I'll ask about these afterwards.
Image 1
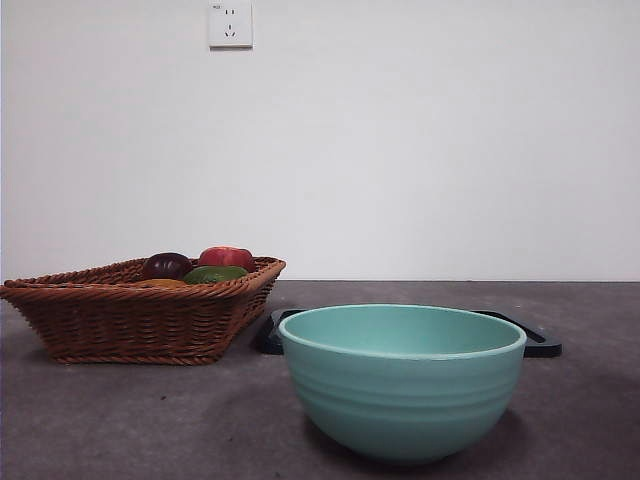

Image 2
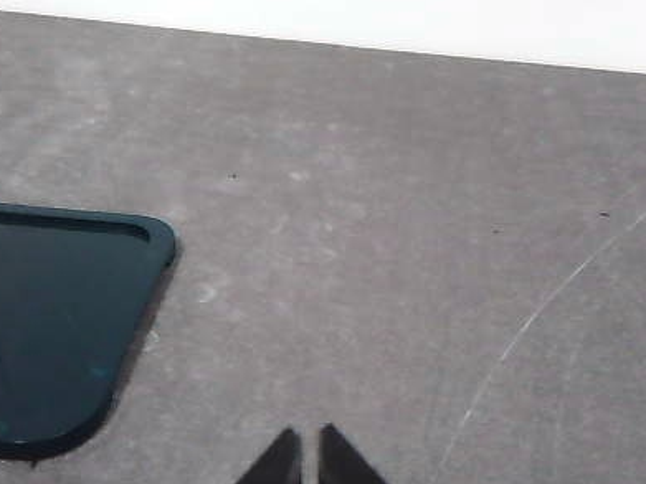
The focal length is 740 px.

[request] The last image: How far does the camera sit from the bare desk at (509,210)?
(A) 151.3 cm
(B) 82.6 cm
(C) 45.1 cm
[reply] (C) 45.1 cm
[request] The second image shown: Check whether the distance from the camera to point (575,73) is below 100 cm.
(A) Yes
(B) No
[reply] (A) Yes
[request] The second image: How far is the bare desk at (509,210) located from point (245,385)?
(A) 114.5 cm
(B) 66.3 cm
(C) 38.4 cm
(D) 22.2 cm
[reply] (D) 22.2 cm
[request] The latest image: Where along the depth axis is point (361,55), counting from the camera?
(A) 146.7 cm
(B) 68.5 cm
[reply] (B) 68.5 cm
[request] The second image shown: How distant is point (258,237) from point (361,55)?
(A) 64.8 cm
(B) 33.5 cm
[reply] (B) 33.5 cm
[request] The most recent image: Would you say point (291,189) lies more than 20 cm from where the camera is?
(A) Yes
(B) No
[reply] (A) Yes
